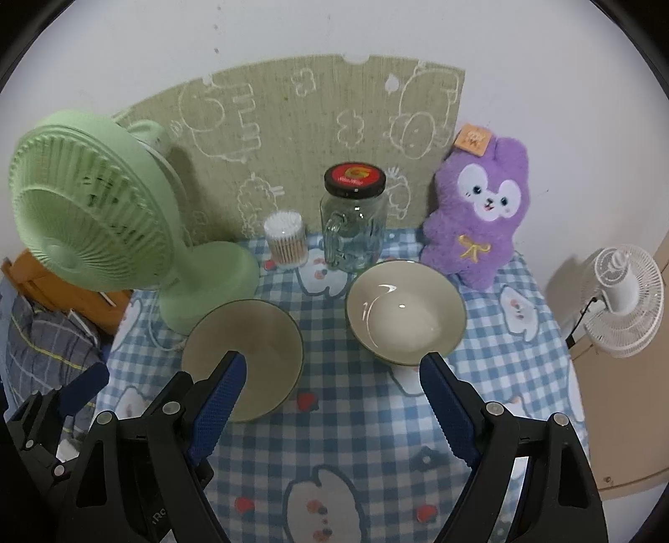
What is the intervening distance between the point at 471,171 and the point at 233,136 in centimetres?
31.2

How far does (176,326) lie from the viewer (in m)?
0.315

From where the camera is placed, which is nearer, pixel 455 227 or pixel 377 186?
pixel 377 186

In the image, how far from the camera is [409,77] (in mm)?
226

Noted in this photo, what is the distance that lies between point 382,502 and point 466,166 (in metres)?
0.393

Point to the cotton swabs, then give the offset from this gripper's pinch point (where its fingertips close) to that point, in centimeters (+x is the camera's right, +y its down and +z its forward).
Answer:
[287,238], offset (-6.1, -9.9, 20.2)

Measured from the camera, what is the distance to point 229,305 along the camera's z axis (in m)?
0.259

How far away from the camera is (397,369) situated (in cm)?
27.9

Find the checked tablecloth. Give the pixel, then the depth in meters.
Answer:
(360, 439), 0.233 meters

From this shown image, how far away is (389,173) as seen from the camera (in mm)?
339

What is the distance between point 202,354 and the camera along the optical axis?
240mm

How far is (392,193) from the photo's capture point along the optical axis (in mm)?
366

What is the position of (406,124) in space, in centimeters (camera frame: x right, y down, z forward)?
(9.7, -21.2, 27.9)

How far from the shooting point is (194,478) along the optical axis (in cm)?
4.6

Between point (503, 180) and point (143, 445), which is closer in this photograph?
point (143, 445)

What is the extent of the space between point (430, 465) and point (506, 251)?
0.932ft

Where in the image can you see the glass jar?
[353, 217]

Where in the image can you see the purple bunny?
(477, 217)

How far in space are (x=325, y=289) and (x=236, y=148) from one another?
0.772ft

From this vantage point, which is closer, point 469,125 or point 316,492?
point 316,492

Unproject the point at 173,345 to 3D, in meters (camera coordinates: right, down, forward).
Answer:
(-0.223, 0.082, 0.304)
